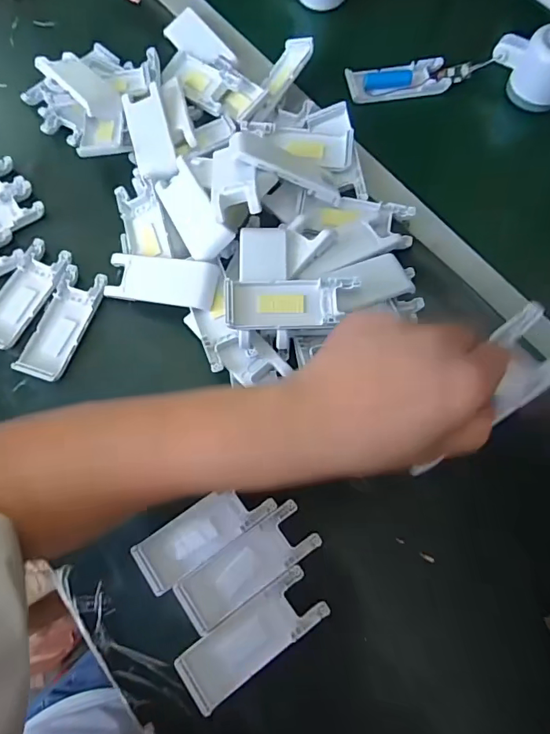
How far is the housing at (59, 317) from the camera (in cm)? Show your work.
Opposite edges: (100, 273), (40, 380)
Physical size ≈ 10.8 cm
Size in the image = sqrt((100 - 40)^2 + (380 - 273)^2) = 123 px
Focal length ≈ 450 px
Distance = focal length * physical size / size in the image = 450 * 10.8 / 123 = 39.5 cm
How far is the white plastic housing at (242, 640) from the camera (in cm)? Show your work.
Opposite edges: (197, 707), (324, 601)
Physical size ≈ 11.4 cm
Size in the image = sqrt((324 - 197)^2 + (707 - 601)^2) = 165 px
Distance = focal length * physical size / size in the image = 450 * 11.4 / 165 = 31.1 cm
